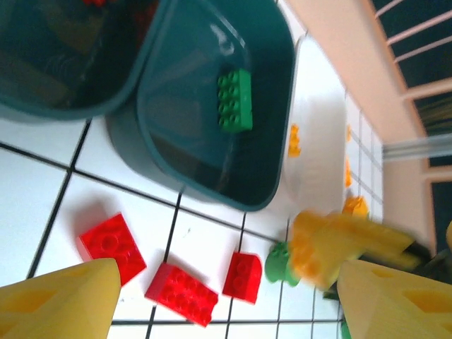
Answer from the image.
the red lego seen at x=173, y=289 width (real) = 30 millimetres
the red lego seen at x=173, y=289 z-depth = 230 millimetres
